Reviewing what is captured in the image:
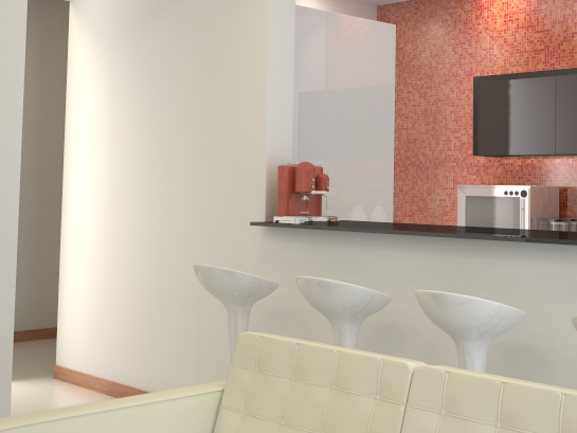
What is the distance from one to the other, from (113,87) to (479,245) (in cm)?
330

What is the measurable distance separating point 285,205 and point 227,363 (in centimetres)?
107

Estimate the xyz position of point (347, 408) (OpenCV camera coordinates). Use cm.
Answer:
(17, 55, 276)

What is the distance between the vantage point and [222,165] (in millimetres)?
5620

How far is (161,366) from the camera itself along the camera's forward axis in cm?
609

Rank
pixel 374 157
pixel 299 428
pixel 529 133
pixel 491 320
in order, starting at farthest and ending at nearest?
pixel 529 133, pixel 374 157, pixel 491 320, pixel 299 428

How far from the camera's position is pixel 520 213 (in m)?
7.15

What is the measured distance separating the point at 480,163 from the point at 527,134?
2.77ft

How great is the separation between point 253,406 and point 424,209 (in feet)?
18.5

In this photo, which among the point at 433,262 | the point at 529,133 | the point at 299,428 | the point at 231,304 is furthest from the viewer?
the point at 529,133

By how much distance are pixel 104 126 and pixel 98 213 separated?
0.60m

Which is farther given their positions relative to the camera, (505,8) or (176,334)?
(505,8)

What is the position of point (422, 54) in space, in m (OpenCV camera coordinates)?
(1.24, -1.49, 8.49)

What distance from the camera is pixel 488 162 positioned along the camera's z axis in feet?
26.1

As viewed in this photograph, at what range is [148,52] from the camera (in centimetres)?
623

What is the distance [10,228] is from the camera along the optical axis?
496cm

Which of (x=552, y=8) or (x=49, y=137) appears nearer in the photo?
(x=552, y=8)

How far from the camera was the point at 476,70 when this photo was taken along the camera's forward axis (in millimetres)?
8024

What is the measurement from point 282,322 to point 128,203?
5.59 feet

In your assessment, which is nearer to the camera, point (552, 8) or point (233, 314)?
point (233, 314)

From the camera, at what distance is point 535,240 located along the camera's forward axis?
151 inches

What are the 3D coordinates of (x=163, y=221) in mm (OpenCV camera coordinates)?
(-787, 27, 6086)

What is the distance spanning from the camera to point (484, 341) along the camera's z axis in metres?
3.71
